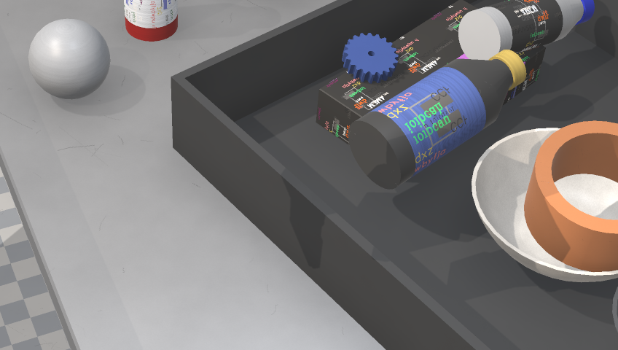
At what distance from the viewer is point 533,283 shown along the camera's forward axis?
84.2cm

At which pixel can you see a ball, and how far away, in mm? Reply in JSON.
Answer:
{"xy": [69, 58], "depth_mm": 912}

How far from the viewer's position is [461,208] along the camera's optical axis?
0.892 meters

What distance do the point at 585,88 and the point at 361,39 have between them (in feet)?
0.703

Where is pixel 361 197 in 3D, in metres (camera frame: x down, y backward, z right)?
(0.018, -0.894, 0.042)

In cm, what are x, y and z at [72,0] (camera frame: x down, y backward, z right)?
(-16.3, -105.7, -22.0)

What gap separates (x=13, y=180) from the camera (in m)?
0.888

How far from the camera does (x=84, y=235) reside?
33.51 inches

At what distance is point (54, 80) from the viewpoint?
36.16 inches

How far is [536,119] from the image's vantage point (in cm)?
97.4

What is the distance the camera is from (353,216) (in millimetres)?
878

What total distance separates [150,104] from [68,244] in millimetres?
167

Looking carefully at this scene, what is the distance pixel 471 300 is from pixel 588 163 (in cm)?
13.4

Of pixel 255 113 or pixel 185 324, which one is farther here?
pixel 255 113

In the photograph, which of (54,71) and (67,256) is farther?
(54,71)

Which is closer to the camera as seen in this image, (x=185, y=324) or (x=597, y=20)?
(x=185, y=324)

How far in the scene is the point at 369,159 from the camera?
0.848 metres

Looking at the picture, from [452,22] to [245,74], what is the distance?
0.204m
